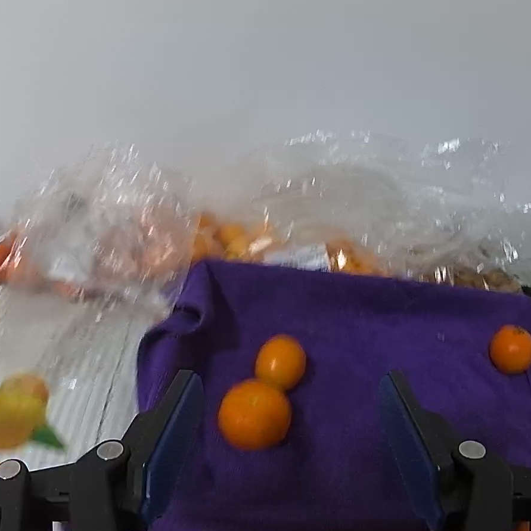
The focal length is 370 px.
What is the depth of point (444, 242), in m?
0.336
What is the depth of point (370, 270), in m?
0.321
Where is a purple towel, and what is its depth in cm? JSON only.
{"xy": [331, 482], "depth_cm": 18.0}
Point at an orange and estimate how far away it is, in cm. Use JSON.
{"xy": [255, 412], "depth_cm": 18.3}
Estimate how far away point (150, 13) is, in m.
0.278
